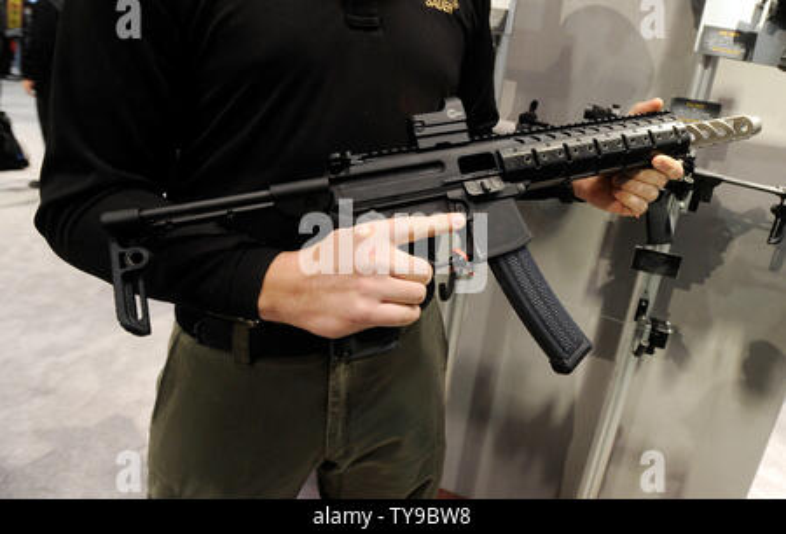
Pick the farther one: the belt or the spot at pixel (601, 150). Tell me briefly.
Probably the spot at pixel (601, 150).
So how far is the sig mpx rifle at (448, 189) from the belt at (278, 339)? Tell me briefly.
About 265 mm, straight-line.
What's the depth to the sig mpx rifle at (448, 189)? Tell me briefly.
741 mm from the camera.
